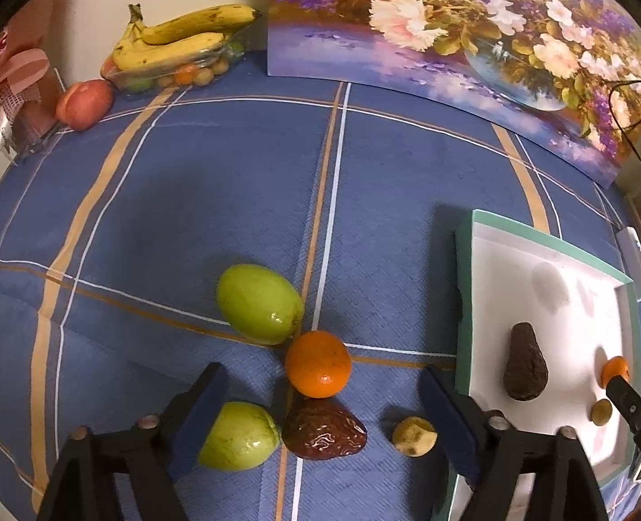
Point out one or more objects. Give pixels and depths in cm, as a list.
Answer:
- checked cloth (183,198): 19.4 cm
- tray (464,297): 15.6 cm

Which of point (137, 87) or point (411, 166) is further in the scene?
point (137, 87)

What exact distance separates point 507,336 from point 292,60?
1.155 ft

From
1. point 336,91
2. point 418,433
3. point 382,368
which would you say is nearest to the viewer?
point 418,433

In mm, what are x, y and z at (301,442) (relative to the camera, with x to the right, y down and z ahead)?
(-9, 87, 111)

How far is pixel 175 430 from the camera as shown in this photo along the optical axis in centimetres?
5.9

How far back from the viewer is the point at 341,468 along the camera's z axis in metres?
0.126

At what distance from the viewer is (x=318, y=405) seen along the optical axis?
123 mm

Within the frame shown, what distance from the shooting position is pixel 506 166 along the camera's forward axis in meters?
0.237

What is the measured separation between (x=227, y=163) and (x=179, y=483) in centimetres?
23.9

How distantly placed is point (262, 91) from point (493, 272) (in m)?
0.289

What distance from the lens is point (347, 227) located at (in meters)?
0.189

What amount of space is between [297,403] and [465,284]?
124mm

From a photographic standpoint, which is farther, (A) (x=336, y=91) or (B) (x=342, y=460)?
(A) (x=336, y=91)

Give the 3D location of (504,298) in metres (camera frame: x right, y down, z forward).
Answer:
(0.140, 0.025, 0.174)

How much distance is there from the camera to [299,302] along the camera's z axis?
0.477 ft

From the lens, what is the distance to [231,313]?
13.5cm

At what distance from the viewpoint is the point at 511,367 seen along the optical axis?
0.139 meters
